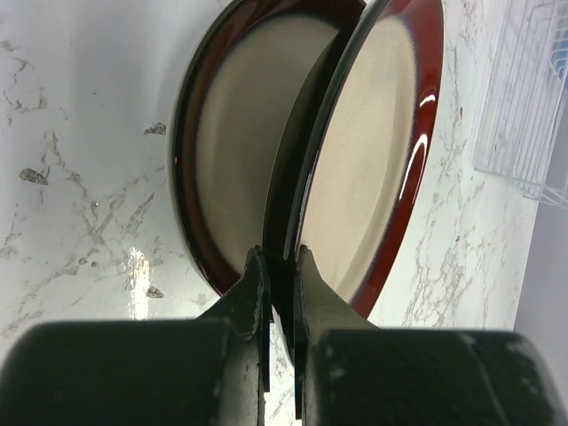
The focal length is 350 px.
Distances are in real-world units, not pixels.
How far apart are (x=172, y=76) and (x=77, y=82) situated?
46mm

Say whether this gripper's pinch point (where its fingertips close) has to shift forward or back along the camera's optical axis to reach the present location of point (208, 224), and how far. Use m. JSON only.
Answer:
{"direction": "forward", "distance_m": 0.030}

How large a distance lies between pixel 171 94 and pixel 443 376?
191mm

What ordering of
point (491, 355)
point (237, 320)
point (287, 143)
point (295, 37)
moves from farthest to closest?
point (295, 37) > point (287, 143) > point (237, 320) > point (491, 355)

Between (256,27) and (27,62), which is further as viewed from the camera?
(256,27)

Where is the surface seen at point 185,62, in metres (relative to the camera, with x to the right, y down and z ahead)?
(-0.057, -0.083, 0.188)

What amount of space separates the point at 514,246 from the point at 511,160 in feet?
0.580

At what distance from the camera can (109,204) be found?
175 millimetres

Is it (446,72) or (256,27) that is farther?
(446,72)

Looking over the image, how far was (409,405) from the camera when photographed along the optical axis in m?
0.030

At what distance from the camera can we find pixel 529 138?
0.583 m

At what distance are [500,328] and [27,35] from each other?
2.579 feet

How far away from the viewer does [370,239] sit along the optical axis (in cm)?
25.2

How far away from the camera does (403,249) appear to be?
0.369 meters

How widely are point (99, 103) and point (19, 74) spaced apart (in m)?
0.031

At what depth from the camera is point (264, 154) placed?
204mm

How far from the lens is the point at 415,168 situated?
268mm

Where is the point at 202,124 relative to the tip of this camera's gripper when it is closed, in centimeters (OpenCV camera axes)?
(-4.0, -6.2, 1.9)

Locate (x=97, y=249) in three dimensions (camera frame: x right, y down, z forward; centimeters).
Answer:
(-9.7, 1.8, 17.5)

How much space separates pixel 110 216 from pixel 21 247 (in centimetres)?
3.9

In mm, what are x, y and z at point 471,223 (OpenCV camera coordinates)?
(254, 12, 480)

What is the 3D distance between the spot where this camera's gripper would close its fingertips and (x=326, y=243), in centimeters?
5.6

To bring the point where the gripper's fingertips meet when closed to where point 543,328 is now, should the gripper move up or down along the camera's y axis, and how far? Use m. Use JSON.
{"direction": "down", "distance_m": 0.226}

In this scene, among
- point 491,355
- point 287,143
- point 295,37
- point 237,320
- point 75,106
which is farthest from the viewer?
point 295,37

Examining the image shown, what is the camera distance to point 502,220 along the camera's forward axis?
0.561m

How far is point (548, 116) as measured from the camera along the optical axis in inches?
24.81

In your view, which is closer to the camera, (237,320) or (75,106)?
(237,320)
